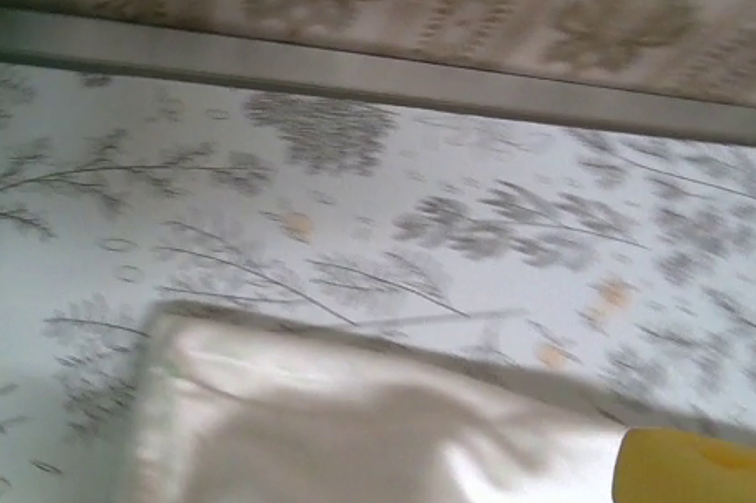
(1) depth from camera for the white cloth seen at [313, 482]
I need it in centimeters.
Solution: 18.8 cm
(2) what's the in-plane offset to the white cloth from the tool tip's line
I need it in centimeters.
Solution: 0.5 cm to the right, 7.7 cm down
